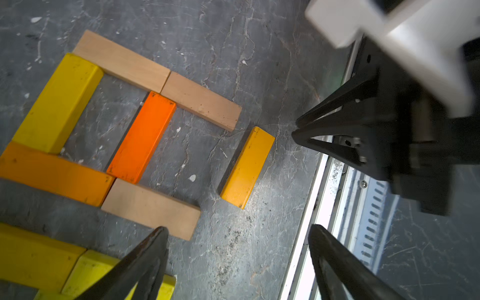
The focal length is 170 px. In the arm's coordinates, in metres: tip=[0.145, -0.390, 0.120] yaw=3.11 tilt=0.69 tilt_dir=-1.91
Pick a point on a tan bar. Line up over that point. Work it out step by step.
Tan bar: pixel (151, 207)
Going straight down, the gripper lands at: (217, 206)
Gap right in the image ≈ -0.068 m
Gap up in the image ≈ 0.004 m
Image right, in the arm's axes = (cos(yaw), sin(yaw)) = (cos(3.11), sin(3.11)) = (-1.000, 0.032)
Image up, in the arm's axes = (-sin(yaw), cos(yaw)) = (-0.032, -1.000)
Move = gap right × image right + gap up × image up = -0.068 × (-1.000, 0.032) + 0.004 × (-0.032, -1.000) = (0.068, -0.006) m
Goal = tip + move = (0.145, -0.390) + (0.068, -0.006) = (0.213, -0.396) m
Distance to move = √(0.068² + (-0.006)²) = 0.068 m
Lined up already (within 0.02 m)? 0.068 ≥ 0.02, so no
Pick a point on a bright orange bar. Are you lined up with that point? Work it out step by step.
Bright orange bar: pixel (141, 137)
Going straight down, the gripper lands at: (217, 206)
Gap right in the image ≈ -0.081 m
Gap up in the image ≈ 0.069 m
Image right, in the arm's axes = (cos(yaw), sin(yaw)) = (cos(3.11), sin(3.11)) = (-1.000, 0.032)
Image up, in the arm's axes = (-sin(yaw), cos(yaw)) = (-0.032, -1.000)
Move = gap right × image right + gap up × image up = -0.081 × (-1.000, 0.032) + 0.069 × (-0.032, -1.000) = (0.079, -0.072) m
Goal = tip + move = (0.145, -0.390) + (0.079, -0.072) = (0.224, -0.462) m
Distance to move = √(0.079² + (-0.072)²) = 0.107 m
Lined up (within 0.02 m)? 0.107 ≥ 0.02, so no
